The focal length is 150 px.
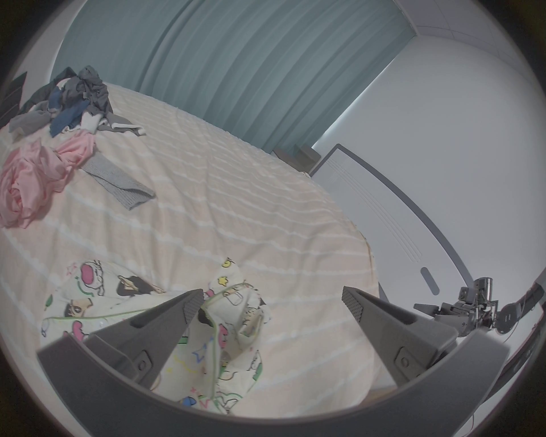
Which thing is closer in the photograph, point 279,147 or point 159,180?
point 159,180

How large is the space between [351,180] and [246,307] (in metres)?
1.14

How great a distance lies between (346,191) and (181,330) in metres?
1.19

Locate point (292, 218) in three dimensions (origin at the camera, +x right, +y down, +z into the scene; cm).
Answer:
(8.0, -0.1, 59.2)

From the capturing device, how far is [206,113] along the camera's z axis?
1.04 meters

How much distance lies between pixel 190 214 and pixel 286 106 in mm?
1356

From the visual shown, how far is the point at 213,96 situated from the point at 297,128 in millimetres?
886

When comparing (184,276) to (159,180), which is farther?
(159,180)

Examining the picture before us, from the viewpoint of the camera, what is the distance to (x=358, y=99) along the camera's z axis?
3.785 ft

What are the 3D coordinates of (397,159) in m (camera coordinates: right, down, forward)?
(0.843, -0.400, 0.768)

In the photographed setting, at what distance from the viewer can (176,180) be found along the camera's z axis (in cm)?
34.4

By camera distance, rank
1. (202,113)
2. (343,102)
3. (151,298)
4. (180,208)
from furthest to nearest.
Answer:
(343,102)
(202,113)
(180,208)
(151,298)

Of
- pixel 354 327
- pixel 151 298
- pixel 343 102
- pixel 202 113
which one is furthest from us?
pixel 343 102

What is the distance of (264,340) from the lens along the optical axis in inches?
8.57

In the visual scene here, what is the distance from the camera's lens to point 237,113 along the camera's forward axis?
1115mm

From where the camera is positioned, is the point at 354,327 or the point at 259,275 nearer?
the point at 259,275

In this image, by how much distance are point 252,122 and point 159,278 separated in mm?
1393

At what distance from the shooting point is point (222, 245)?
12.24 inches

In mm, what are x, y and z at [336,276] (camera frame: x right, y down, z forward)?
(219, 201, 464)

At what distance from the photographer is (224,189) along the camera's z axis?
0.46m

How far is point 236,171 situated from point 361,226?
81.8 centimetres

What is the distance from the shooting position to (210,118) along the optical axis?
1077mm

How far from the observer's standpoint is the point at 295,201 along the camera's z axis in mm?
714
